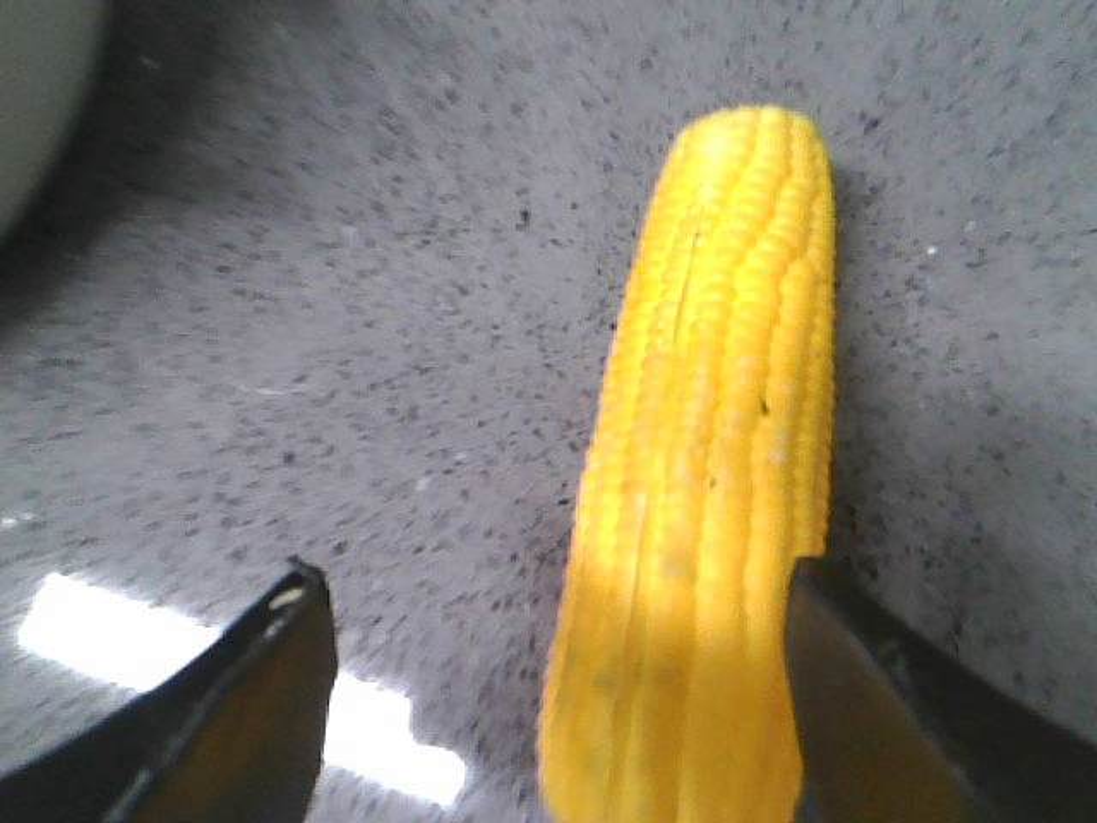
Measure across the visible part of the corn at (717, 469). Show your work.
Actual span ~ 4.9 cm
Opposite edges: (588, 457), (829, 481)
Apparent span = sqrt((829 - 588)**2 + (481 - 457)**2) = 242 px
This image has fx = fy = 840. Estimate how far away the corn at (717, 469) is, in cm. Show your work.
Distance from the camera = focal length * actual span / apparent span = 840 * 4.9 / 242 = 17.0 cm
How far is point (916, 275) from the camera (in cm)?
21.6
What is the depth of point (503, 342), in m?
0.220
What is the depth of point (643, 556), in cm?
16.0
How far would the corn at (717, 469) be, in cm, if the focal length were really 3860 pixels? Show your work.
Distance from the camera = focal length * actual span / apparent span = 3860 * 4.9 / 242 = 78.2 cm
